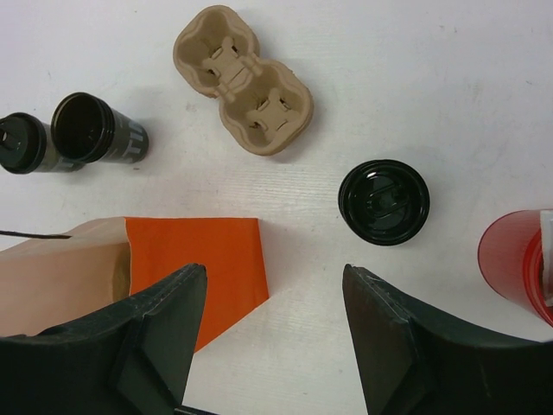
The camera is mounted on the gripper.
Width-wise, the lidless black cup near (91,133) comes in at 7.6 cm.
Side to side, the width of the round black plastic lid near (383,198) is about 9.3 cm.
From the viewpoint of this photo, the round black plastic lid near (383,198) is 37.0 cm away.
